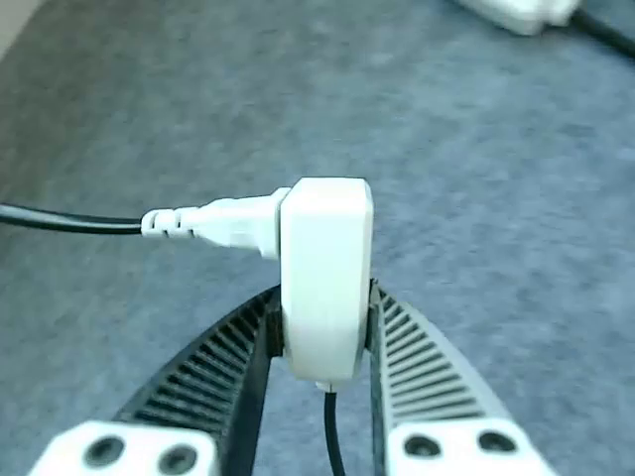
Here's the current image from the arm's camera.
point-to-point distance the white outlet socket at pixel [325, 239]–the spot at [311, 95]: 0.139 m.
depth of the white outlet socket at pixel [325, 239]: 0.109 m.
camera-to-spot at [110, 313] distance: 0.296 m.
